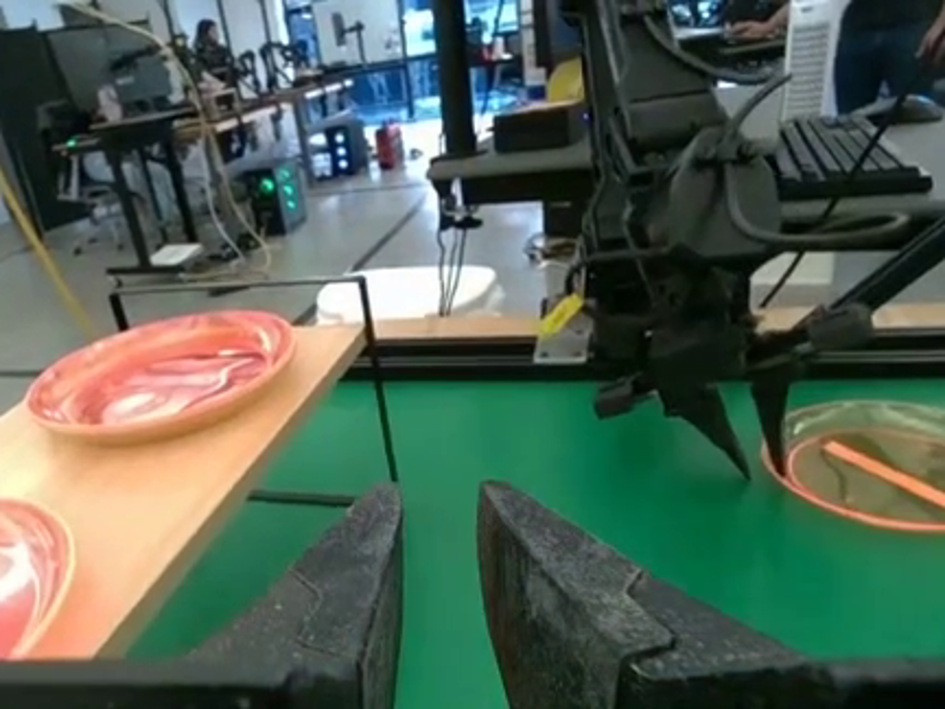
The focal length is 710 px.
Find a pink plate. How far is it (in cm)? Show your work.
Pixel: (169, 375)
Edge pixels: (34, 413), (294, 343)
Span in the image = sqrt((294 - 34)**2 + (413 - 343)**2) = 269 px
Physical span ~ 14.9 cm
Distance = focal length * physical span / span in the image = 710 * 14.9 / 269 = 39.3 cm
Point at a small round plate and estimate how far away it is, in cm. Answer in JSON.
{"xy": [913, 469], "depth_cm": 49.2}
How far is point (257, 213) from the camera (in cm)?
428.9
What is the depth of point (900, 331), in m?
0.664
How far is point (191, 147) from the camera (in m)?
4.127
